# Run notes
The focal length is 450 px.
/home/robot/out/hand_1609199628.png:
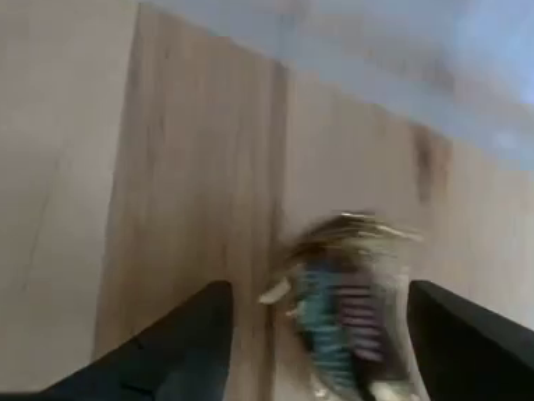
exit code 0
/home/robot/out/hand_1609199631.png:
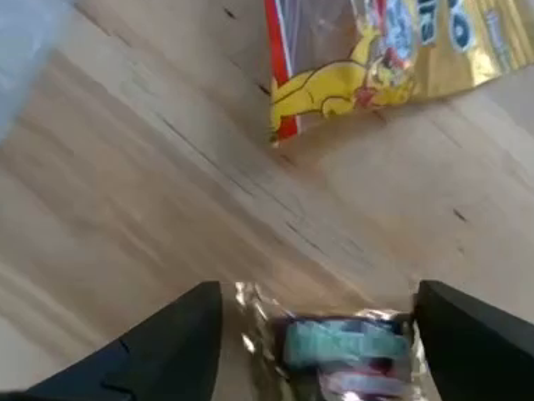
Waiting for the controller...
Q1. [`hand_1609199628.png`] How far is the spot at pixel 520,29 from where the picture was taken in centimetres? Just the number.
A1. 12.7

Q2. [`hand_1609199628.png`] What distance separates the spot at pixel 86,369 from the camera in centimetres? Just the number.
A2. 6.4

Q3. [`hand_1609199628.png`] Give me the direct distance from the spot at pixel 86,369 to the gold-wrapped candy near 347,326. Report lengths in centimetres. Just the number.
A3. 5.9

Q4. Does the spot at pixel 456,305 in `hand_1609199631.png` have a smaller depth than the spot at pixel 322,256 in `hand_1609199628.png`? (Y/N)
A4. Y

